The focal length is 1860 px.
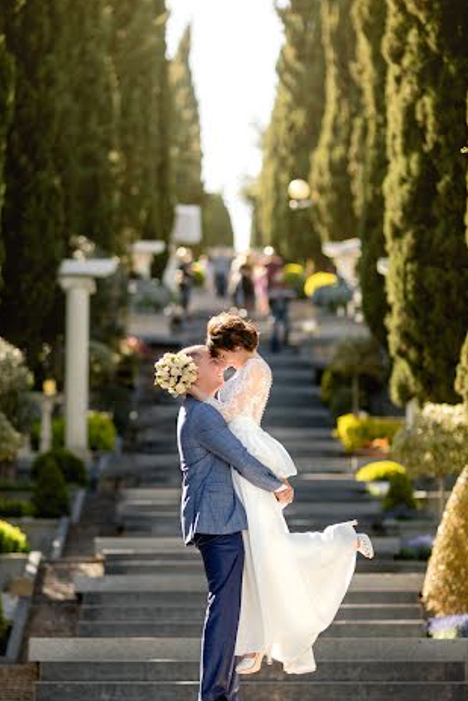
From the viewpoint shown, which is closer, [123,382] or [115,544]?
[115,544]

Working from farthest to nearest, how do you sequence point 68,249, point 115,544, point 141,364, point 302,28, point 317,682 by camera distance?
point 302,28 > point 141,364 > point 68,249 > point 115,544 > point 317,682

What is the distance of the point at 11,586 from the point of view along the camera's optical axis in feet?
51.7

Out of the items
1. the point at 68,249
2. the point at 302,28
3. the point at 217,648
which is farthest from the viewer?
the point at 302,28

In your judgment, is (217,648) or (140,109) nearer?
(217,648)

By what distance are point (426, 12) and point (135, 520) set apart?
612 cm

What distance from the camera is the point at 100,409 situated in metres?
26.3

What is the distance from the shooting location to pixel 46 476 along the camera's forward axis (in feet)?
63.7

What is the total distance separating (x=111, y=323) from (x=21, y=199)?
16.2ft

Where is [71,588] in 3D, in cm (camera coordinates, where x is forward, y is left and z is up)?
(1536, 134, -197)

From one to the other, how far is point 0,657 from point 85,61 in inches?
638

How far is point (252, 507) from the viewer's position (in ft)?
31.1

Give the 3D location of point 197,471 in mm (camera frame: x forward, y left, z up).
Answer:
(9531, 187, -622)

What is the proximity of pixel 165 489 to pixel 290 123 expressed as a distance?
3035 cm

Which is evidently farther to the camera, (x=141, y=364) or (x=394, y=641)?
(x=141, y=364)

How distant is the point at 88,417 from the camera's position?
2444 cm

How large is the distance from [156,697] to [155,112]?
1120 inches

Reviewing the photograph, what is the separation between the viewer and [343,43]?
36.6m

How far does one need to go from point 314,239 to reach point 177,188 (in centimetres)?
2162

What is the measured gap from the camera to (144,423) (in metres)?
25.9

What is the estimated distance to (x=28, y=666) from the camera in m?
12.3

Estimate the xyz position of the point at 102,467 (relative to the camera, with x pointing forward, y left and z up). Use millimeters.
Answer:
(22625, 1606, -1421)

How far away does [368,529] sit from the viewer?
1903 centimetres
